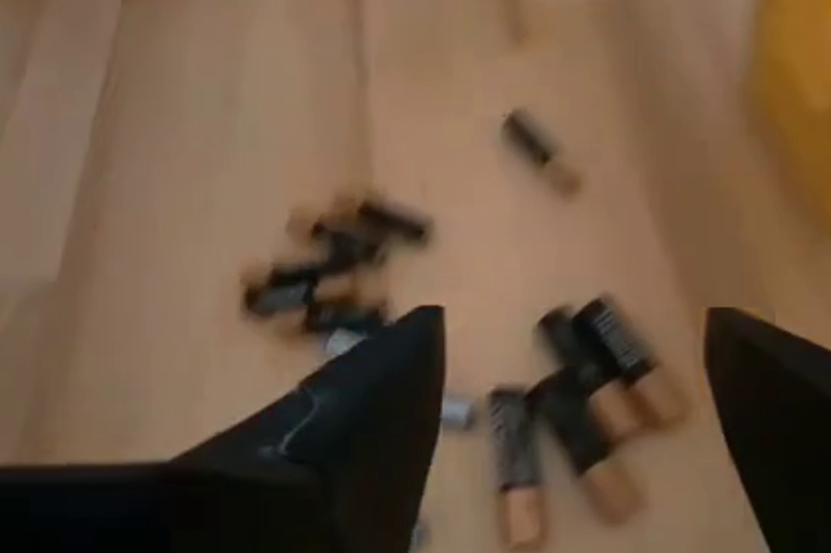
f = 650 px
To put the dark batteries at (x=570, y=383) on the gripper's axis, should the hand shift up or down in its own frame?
Down
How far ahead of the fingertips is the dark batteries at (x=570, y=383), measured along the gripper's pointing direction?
87mm
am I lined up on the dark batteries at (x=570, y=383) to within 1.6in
No
